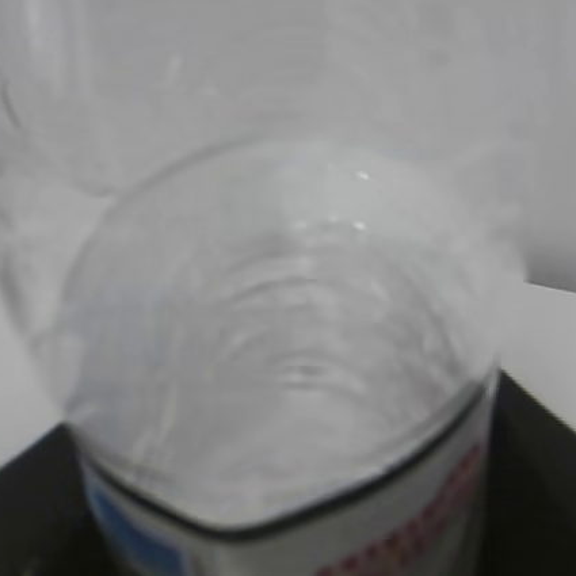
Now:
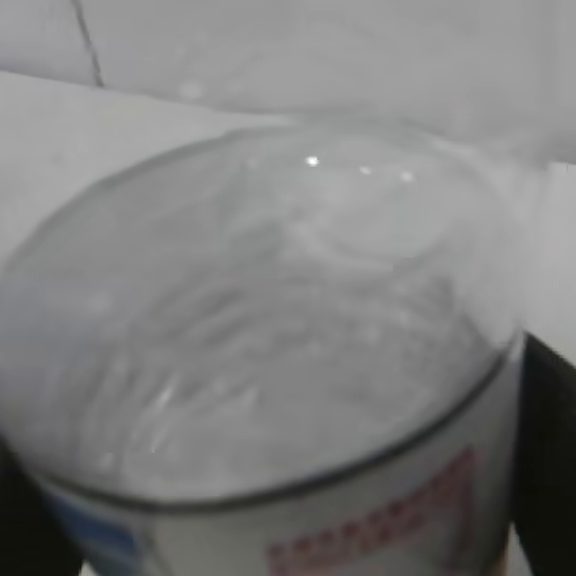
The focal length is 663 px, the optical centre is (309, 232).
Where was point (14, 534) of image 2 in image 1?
on the gripper
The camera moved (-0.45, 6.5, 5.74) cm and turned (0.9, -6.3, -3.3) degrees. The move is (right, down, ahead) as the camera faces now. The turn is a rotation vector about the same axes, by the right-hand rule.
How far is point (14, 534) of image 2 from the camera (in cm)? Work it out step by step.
In image 1: it moves with the camera, so can't triangulate
Estimated depth: about 7.5 cm
